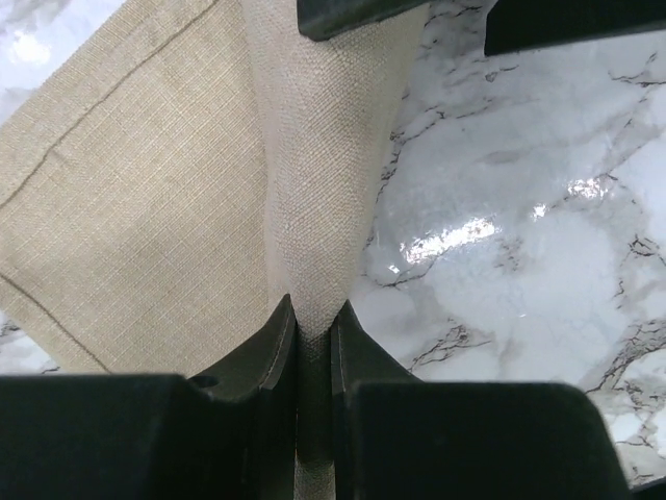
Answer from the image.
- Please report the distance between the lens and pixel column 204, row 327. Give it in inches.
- I'd estimate 6.8 in.
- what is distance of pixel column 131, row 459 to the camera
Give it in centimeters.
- It's about 3.2 cm away.
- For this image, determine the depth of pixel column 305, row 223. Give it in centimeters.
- The depth is 10.8 cm.
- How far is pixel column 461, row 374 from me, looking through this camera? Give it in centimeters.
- The camera is 18.6 cm from pixel column 461, row 374.
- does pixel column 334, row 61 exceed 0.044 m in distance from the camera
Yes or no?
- yes
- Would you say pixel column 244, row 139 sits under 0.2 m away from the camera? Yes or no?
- yes
